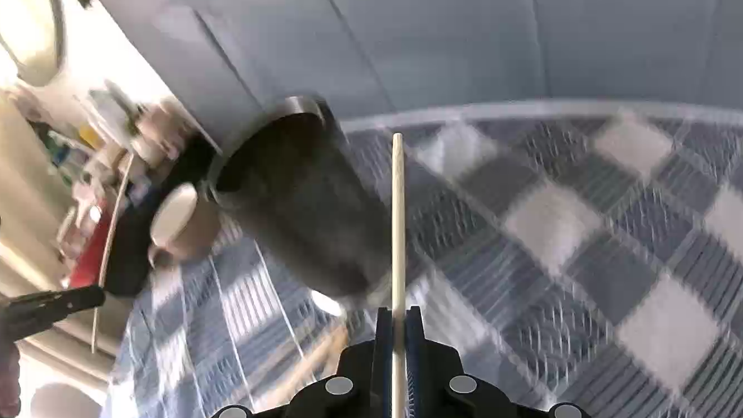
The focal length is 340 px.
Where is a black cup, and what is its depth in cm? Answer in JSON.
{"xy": [303, 197], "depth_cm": 20.9}
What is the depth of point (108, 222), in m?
0.45
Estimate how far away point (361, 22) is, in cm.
32.8
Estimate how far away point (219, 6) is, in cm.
33.1
